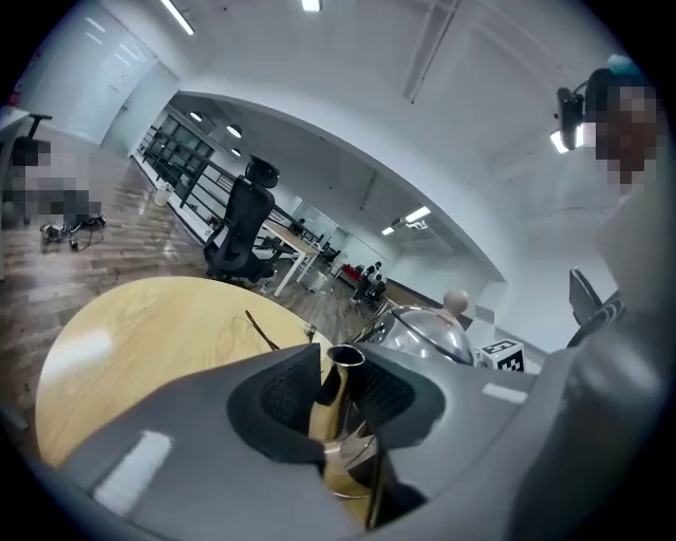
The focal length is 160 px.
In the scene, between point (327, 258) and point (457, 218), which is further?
point (327, 258)

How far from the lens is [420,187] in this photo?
1.651 metres

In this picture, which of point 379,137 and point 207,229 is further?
point 207,229

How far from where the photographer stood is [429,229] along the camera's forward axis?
350.1cm

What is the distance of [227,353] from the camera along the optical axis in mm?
229

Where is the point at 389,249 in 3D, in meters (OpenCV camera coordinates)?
(1.753, -0.586, 5.104)

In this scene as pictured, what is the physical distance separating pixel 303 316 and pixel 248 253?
129.9 cm

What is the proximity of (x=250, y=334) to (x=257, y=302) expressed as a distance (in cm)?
13.0

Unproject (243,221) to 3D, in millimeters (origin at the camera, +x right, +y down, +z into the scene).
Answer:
(-653, -326, 1010)

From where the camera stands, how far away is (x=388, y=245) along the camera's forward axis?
5.101 m

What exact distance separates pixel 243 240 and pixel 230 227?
0.464 ft

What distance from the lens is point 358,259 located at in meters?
5.257

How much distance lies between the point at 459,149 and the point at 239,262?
2.987 meters

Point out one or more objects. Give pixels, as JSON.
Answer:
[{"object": "brass-coloured spout", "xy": [335, 397]}]

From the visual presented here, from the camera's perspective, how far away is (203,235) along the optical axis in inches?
70.75

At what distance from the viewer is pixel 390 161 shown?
164.9 centimetres

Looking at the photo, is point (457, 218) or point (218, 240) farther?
point (457, 218)

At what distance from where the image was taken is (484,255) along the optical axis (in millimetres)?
1680
